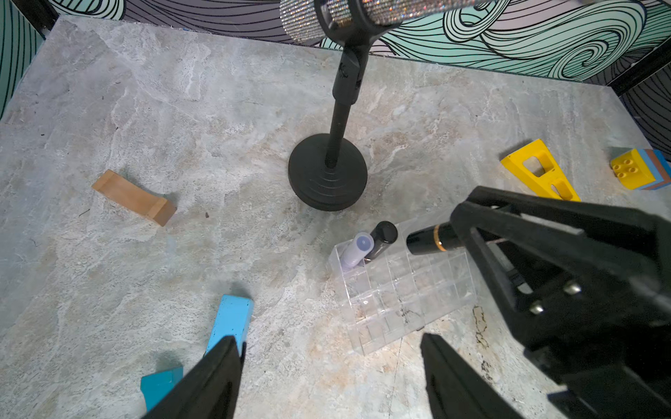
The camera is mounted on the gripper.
Grasp planning: width of the lone block at pixel (134, 197)? -> 26 millimeters
what is distance of the counter at pixel (182, 108) to the camera -> 337 millimeters
I'm trying to figure out if the microphone stand at pixel (327, 182) or the wedge at pixel (546, 175) is closer to the camera. Which? -> the microphone stand
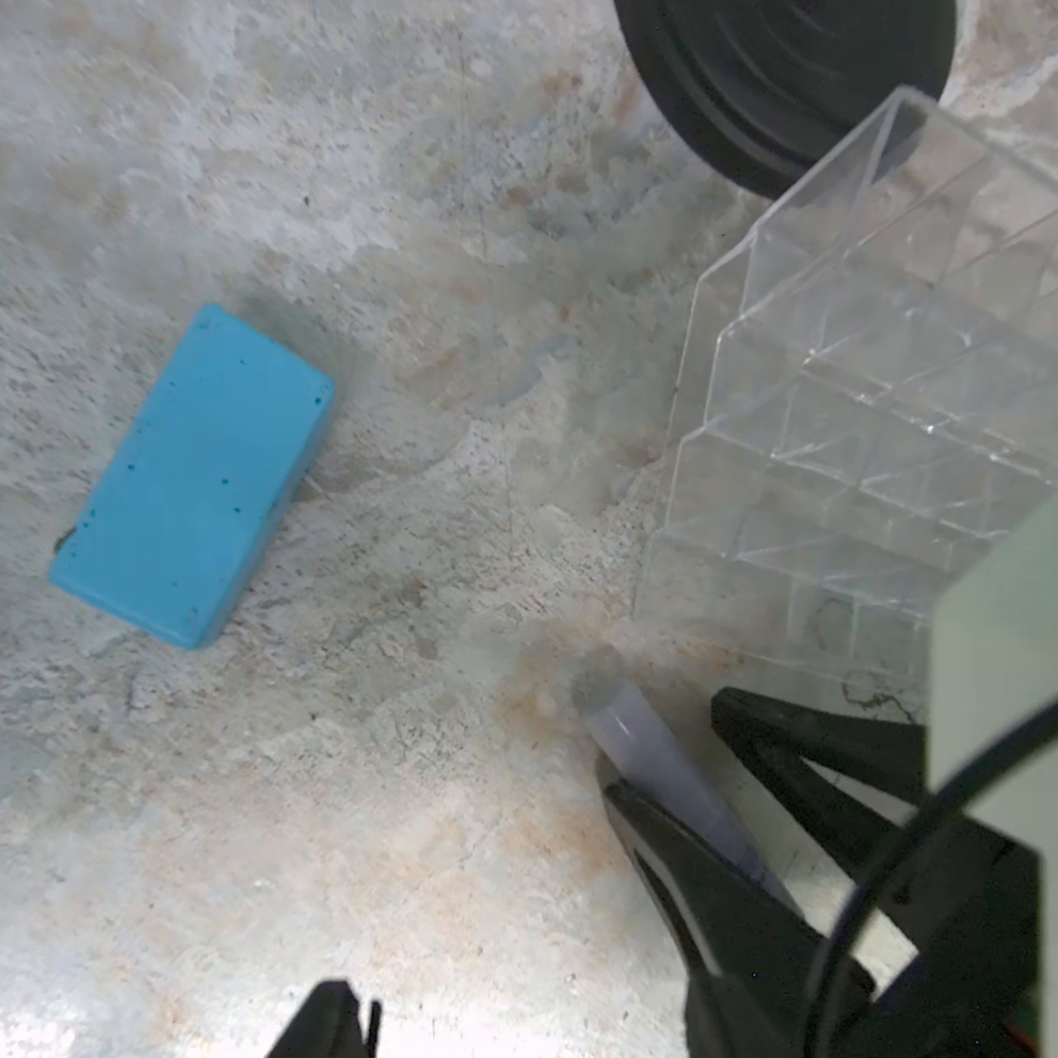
what is distance of the slim lavender lipstick at pixel (647, 742) to the camera -> 188 millimeters
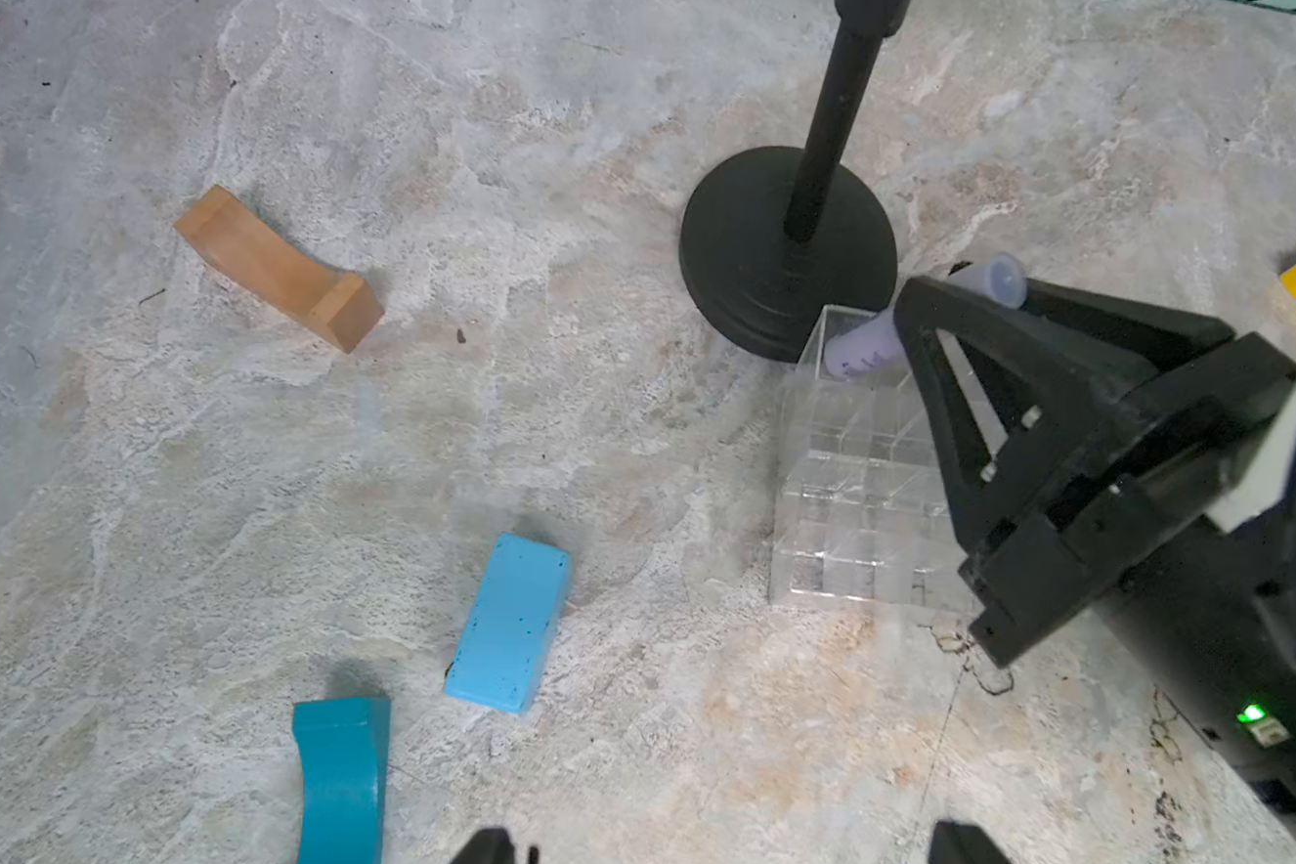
what is distance of the light blue block at pixel (507, 624) to the camera -> 240 millimeters
